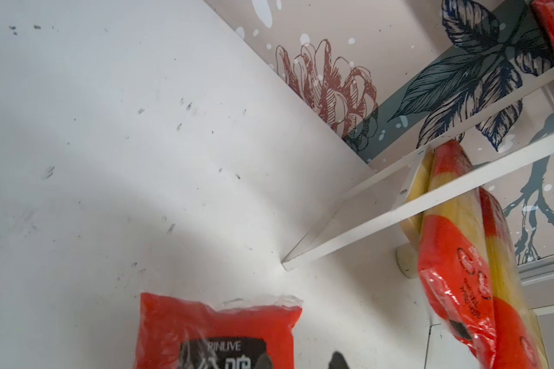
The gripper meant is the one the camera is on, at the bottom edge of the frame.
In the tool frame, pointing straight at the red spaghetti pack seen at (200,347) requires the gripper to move down.
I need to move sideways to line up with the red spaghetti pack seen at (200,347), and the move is 47 millimetres to the left.
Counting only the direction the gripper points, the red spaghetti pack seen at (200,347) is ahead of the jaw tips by 35 millimetres.
